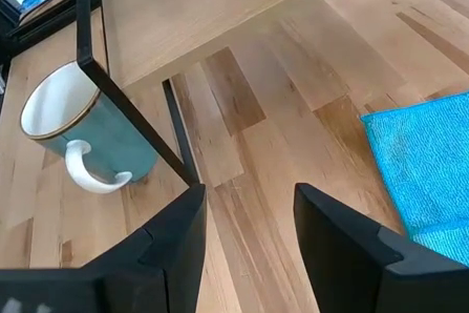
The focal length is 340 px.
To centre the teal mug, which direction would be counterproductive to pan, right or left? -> right
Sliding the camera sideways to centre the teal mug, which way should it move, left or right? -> left
